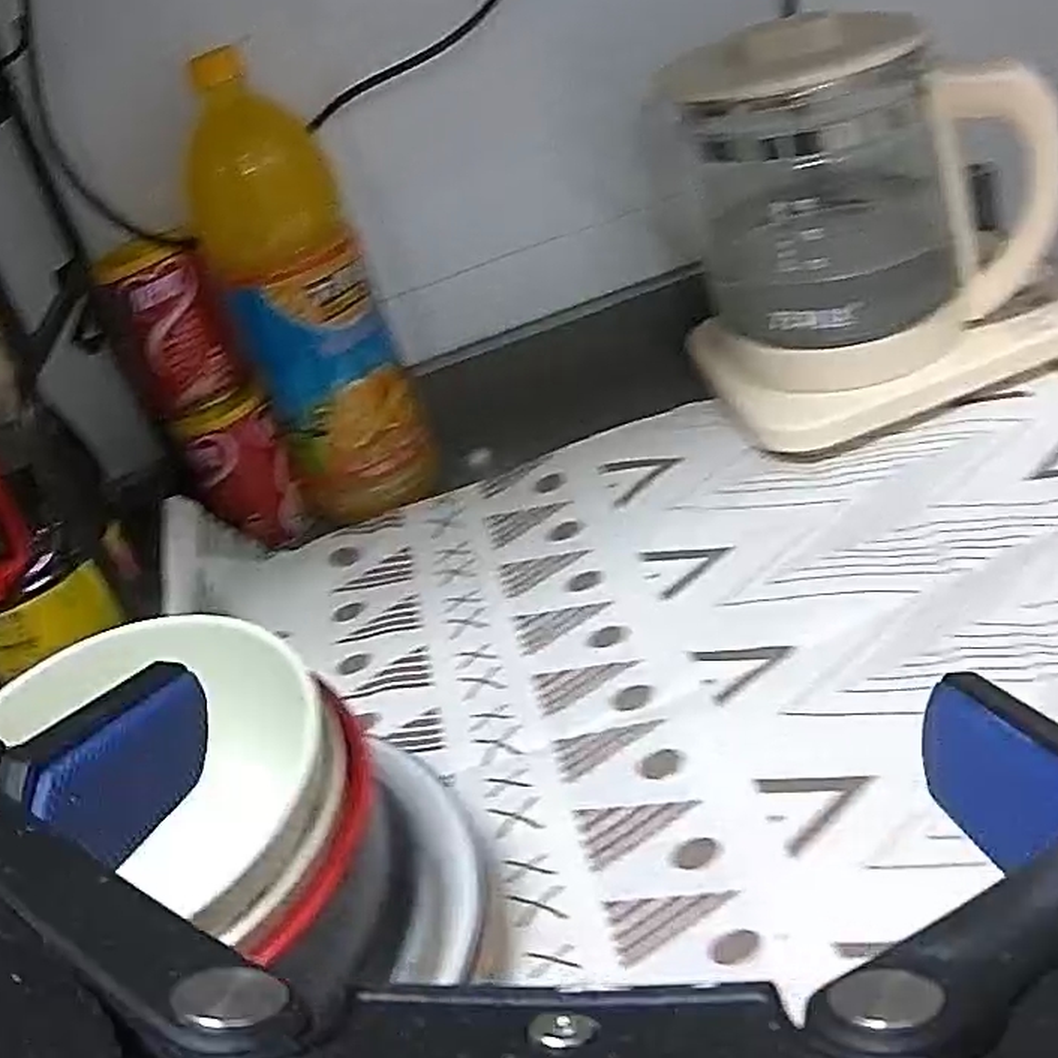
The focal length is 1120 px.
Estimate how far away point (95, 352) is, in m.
0.628
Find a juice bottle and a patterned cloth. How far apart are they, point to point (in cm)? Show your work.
Juice bottle: pixel (283, 255), depth ≈ 59.5 cm
Patterned cloth: pixel (666, 648), depth ≈ 50.8 cm
Gap in the image plane ≈ 28.0 cm
Depth gap = 59.5 - 50.8 = 8.7 cm
Total distance = sqrt(gap in the image plane^2 + depth gap^2) = sqrt(28.0^2 + 8.7^2) = 29.3 cm
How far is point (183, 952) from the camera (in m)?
0.060
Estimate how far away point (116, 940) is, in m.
0.061
